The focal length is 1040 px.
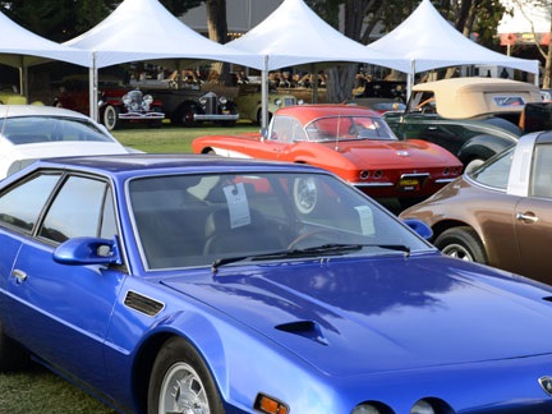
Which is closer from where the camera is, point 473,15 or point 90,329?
point 90,329

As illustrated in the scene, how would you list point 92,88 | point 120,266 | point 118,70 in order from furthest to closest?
point 118,70
point 92,88
point 120,266

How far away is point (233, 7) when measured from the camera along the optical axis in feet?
192

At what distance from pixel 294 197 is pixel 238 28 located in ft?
178

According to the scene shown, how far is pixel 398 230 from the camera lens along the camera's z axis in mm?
5141

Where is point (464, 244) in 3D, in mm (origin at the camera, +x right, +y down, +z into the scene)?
(1324, 265, 7417)

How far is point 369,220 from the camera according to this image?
5.13 meters

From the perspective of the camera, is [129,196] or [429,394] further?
[129,196]

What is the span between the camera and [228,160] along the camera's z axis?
5215mm

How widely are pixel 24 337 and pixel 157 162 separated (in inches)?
43.9

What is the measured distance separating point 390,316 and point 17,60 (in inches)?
1087

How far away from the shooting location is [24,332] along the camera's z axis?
16.9 ft

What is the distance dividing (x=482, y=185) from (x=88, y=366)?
12.8 feet

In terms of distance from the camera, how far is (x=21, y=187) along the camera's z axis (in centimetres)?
574

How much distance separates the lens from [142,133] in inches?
1155

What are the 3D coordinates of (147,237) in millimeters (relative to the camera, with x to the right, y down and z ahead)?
(-567, 132, 4537)

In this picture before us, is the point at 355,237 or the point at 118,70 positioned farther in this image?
the point at 118,70

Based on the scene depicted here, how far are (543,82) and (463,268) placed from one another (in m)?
51.2

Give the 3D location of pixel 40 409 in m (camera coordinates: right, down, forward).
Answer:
(-1.16, 1.00, 5.06)

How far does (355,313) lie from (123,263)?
111 cm

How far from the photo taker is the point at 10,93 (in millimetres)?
33708

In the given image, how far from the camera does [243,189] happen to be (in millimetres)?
4945

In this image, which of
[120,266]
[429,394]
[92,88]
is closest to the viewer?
[429,394]
